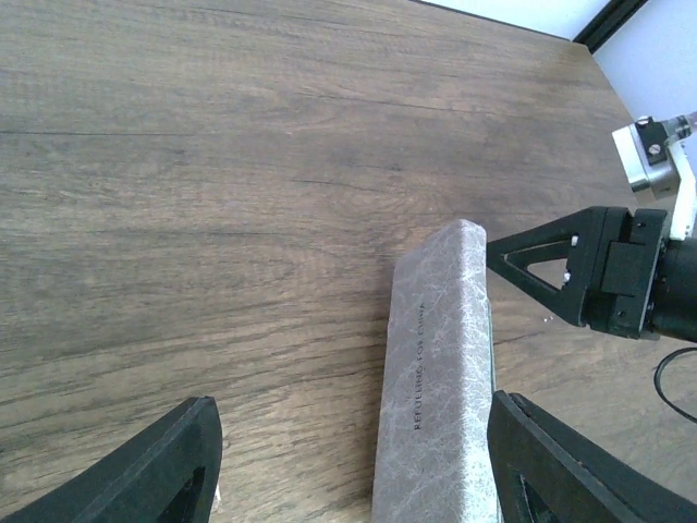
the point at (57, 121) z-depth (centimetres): 25.6
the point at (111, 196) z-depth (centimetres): 24.9
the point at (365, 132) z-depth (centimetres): 36.0
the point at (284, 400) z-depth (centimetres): 23.6
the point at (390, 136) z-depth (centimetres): 37.0
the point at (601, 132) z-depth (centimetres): 53.8
